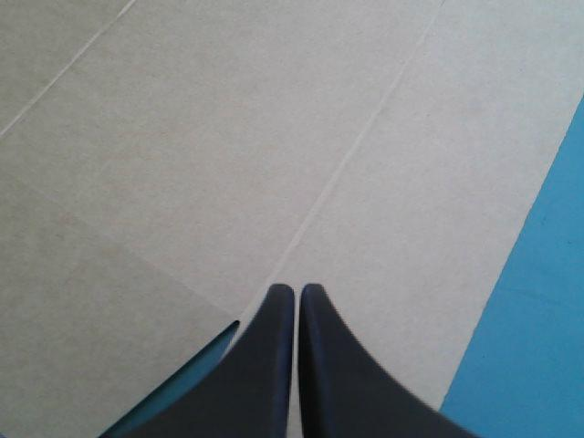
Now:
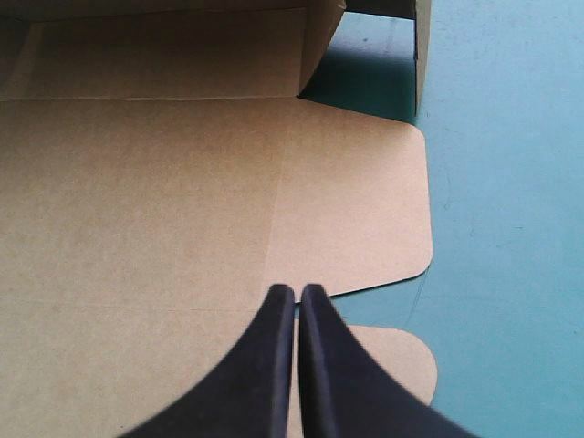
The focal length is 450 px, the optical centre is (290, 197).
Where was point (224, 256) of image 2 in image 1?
[267, 196]
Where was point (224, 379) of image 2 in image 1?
on the gripper
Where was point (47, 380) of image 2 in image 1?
[69, 297]
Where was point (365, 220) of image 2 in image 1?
[430, 184]
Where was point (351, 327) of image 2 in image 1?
[395, 303]
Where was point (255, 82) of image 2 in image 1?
out of view
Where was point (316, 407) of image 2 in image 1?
on the gripper
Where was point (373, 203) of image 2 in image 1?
[443, 164]
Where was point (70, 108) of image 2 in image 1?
out of view
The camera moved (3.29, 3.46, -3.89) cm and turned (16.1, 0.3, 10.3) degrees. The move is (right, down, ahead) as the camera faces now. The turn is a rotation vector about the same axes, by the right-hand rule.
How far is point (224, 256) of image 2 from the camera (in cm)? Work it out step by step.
Same point in image 1: (267, 196)
Lens distortion: small
With the camera's turn undone = (267, 196) rotated by (-16.1, -0.3, -10.3) degrees = (276, 330)
Disparity in y = 330 - 256 = 74 px
Pixels from centre = 330 - 197 = 133 px
Depth = (focal length × move down - pixels from centre × move ahead) / disparity = (450 × 3.46 - 133 × (-3.89)) / 74 = (1557 - (-517.37)) / 74 = 2074.37 / 74 = 28.0 cm
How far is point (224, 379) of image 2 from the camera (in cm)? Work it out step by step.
Same point in image 1: it moves with the camera, so can't triangulate
Depth ≈ 7.5 cm
